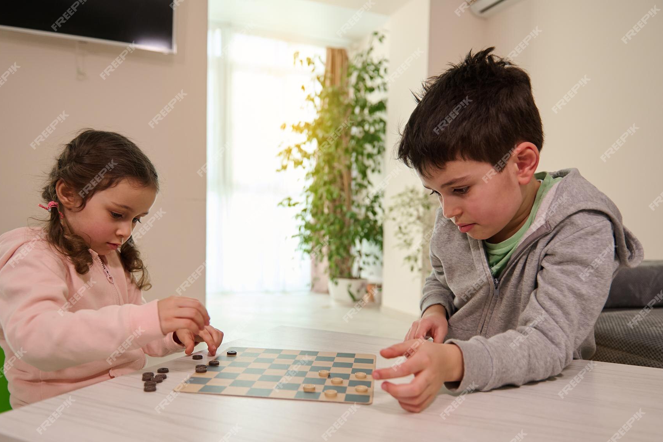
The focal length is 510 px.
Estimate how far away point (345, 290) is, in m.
5.289
